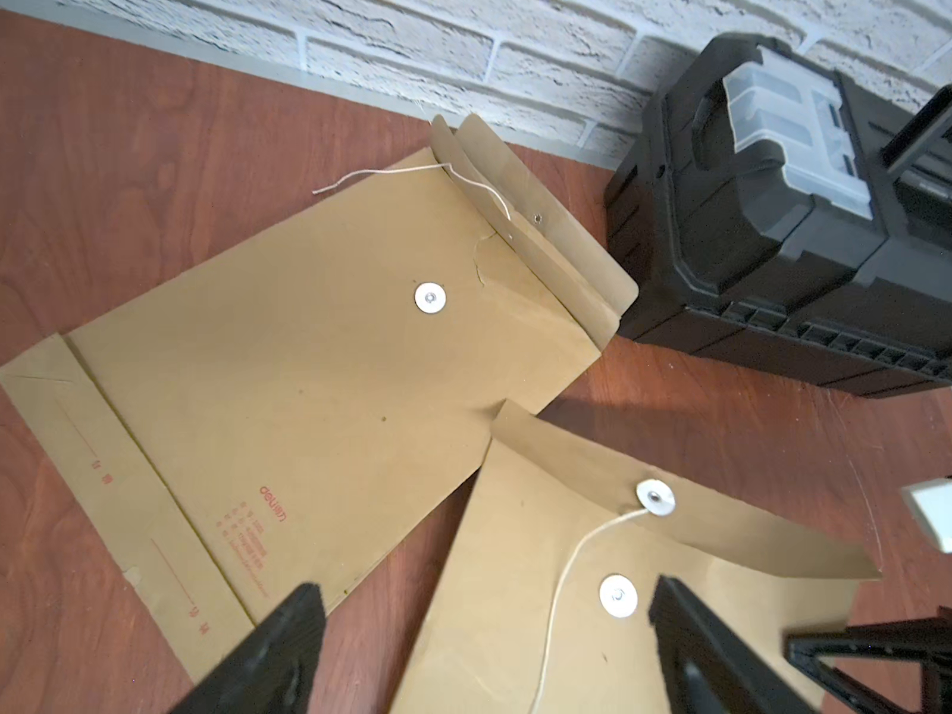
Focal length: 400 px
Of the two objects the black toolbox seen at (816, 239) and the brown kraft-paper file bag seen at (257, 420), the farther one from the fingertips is the black toolbox.
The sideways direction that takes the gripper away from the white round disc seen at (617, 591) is left.
